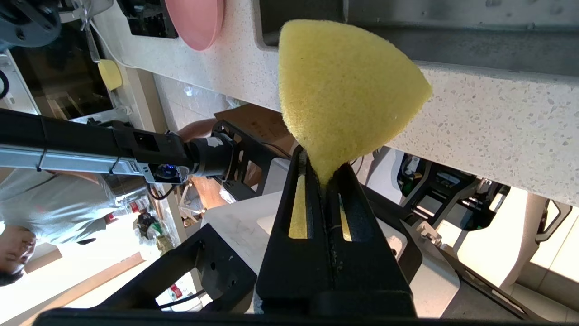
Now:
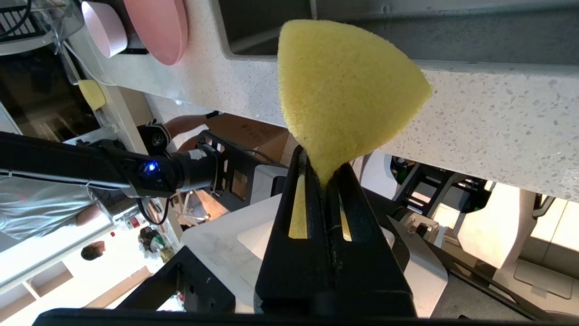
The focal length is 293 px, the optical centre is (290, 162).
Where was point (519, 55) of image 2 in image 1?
[563, 68]
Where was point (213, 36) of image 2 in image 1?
[248, 26]
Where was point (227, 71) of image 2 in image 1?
[258, 61]
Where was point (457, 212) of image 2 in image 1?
[458, 229]
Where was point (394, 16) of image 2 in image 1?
[427, 25]
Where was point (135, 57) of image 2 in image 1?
[162, 41]
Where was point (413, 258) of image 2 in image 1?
[426, 262]
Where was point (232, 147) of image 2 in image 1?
[249, 138]
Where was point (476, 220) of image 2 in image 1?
[477, 239]
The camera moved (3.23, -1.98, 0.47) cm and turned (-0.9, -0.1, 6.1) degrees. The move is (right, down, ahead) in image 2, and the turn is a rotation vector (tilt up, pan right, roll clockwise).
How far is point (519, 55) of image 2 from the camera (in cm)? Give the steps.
Match in image 1: (563, 68)
Lens distortion: small
With the camera's turn undone = (563, 68) rotated by (0.9, 0.1, -6.1) degrees = (554, 34)
Shift in x = 554 - 519 = 35 px
Pixels from centre = 554 - 290 = 264 px
Depth = (focal length * move right - pixels from centre * move ahead) / shift = (293 * 3.23 - 264 * 0.47) / 35 = (946.39 - 124.08) / 35 = 822.31 / 35 = 23.5 cm
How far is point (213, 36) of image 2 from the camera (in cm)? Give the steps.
Match in image 1: (248, 26)
Lens distortion: small
With the camera's turn undone = (248, 26) rotated by (0.9, 0.1, -6.1) degrees = (234, 26)
Shift in x = 234 - 213 = 21 px
Pixels from centre = 234 - 290 = -56 px
Depth = (focal length * move right - pixels from centre * move ahead) / shift = (293 * 3.23 - (-56) * 0.47) / 21 = (946.39 - (-26.32)) / 21 = 972.71 / 21 = 46.3 cm
